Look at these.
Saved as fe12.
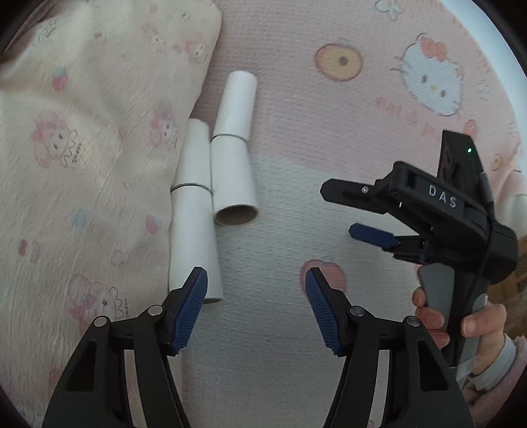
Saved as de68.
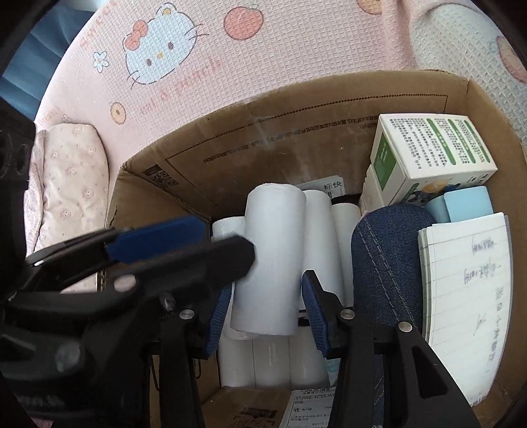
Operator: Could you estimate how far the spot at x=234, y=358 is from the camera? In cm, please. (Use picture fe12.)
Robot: 19.0
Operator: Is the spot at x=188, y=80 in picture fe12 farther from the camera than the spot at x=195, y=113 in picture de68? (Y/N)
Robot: N
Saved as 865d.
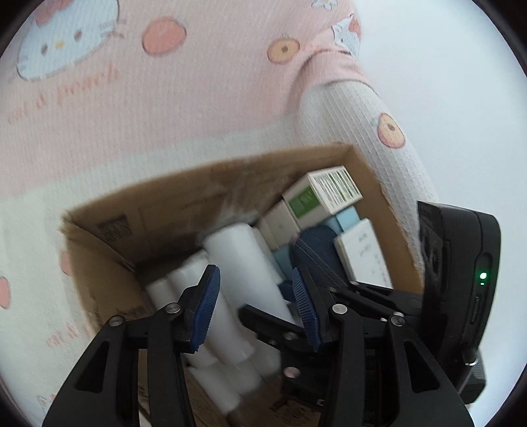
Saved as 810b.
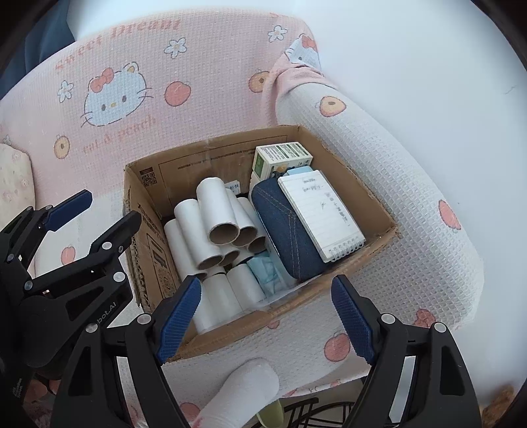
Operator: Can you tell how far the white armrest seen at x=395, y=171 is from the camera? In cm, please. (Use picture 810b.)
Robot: 24.7
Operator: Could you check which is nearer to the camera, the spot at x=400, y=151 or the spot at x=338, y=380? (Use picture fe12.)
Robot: spot at x=338, y=380
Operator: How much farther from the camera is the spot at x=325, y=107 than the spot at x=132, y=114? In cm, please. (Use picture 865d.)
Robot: 4.9
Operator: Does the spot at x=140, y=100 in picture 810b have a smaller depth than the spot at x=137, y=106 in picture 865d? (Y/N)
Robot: N
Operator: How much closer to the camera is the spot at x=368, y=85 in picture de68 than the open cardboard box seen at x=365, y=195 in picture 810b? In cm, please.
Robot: 18.2
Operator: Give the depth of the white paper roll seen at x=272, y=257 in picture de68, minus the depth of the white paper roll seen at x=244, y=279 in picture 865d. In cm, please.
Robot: -3.5
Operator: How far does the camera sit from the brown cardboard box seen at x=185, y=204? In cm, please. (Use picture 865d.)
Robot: 13.1
